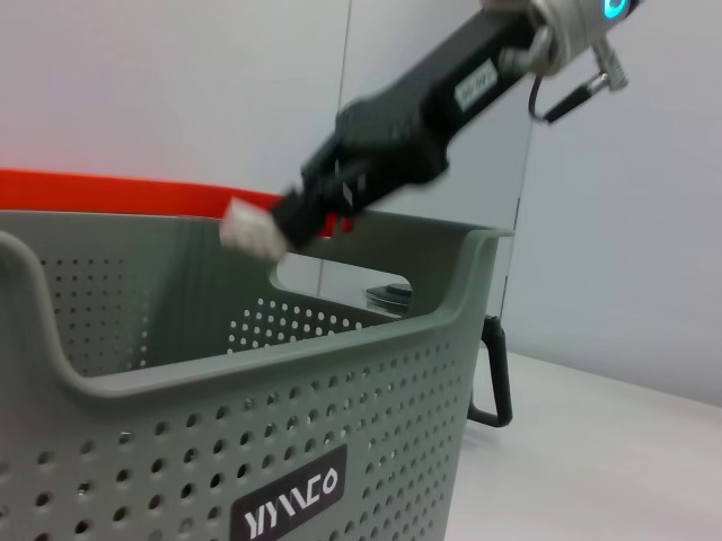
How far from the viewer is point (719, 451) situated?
0.642m

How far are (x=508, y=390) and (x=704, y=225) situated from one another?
43.1 cm

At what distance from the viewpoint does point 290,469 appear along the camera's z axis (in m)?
0.226

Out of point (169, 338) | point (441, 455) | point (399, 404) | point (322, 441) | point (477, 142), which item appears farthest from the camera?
point (477, 142)

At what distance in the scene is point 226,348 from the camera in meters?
0.488

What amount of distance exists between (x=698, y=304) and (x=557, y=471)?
1.379 feet

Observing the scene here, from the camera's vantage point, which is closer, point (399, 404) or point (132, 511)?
point (132, 511)

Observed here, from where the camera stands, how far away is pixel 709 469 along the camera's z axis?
592 mm

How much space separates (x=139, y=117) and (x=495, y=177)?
1.804 feet

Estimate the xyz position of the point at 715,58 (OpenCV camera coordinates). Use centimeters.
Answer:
(43.6, -26.2, 83.4)

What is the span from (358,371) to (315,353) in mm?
40

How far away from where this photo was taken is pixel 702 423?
28.30 inches

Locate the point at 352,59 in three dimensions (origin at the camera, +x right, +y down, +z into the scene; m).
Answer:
(-0.001, -0.199, 0.635)

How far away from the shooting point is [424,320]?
0.907 feet

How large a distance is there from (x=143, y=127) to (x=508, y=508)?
0.361 metres

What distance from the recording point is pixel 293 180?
59.9 centimetres

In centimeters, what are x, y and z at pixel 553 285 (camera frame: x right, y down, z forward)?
(27.4, 1.5, 94.7)

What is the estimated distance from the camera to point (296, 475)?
230mm

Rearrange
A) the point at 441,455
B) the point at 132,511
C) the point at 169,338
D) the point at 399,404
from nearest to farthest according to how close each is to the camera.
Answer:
the point at 132,511 < the point at 399,404 < the point at 441,455 < the point at 169,338

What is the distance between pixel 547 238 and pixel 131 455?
0.844 m

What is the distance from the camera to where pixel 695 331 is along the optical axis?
33.75 inches

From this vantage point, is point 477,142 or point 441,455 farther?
point 477,142

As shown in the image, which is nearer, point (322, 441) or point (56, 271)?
point (322, 441)
